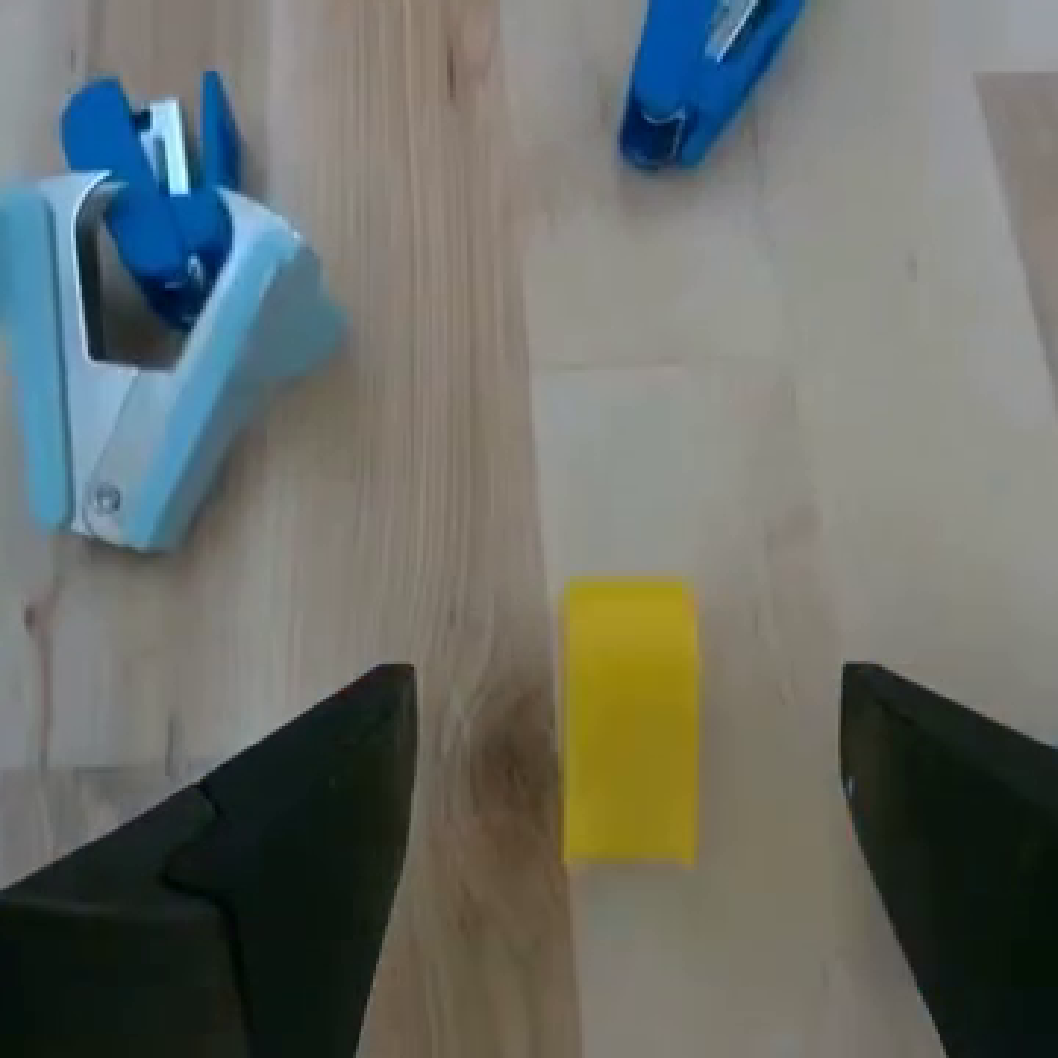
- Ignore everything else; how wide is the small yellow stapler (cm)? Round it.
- 2 cm wide.
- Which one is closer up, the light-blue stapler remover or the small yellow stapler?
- I'd say the small yellow stapler.
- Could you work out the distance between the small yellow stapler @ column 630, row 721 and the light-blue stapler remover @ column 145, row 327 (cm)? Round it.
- 10 cm or so.
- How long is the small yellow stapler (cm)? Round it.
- My estimate is 4 cm.
